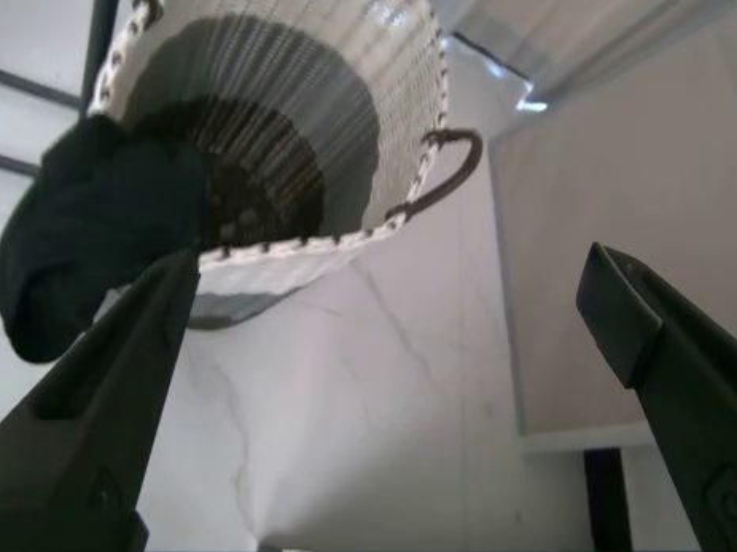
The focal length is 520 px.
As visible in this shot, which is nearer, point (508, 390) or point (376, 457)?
point (376, 457)

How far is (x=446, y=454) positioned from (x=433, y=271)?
0.372m

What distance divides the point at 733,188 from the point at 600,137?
307mm

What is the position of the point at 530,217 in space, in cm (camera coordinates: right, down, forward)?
(37.8, -13.8, 121.7)

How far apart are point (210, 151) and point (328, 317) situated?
1.160ft

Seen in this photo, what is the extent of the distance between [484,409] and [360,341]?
316mm

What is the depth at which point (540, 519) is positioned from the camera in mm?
1071

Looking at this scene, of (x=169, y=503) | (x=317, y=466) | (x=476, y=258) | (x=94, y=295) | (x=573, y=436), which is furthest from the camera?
(x=476, y=258)

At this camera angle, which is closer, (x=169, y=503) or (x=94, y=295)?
(x=94, y=295)

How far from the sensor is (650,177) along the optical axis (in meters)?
1.013

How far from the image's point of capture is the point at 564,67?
4.943 feet

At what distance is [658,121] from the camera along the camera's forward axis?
1036 millimetres

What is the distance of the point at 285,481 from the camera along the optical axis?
2.654ft

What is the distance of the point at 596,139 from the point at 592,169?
0.246 feet

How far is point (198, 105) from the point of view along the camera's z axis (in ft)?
2.506

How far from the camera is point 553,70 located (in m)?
1.525

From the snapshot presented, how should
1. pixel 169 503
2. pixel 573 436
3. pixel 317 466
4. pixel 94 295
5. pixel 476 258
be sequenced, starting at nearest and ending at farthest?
pixel 94 295 → pixel 169 503 → pixel 317 466 → pixel 573 436 → pixel 476 258

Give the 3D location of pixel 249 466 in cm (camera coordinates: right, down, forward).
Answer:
(-18.4, 29.3, 78.6)

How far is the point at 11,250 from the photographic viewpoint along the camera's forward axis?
0.368 meters

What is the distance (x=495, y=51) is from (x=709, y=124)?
0.708 m

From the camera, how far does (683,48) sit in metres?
1.049

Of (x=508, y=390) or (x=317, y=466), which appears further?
(x=508, y=390)

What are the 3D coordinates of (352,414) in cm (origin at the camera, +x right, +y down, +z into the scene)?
(-2.9, 24.2, 90.6)
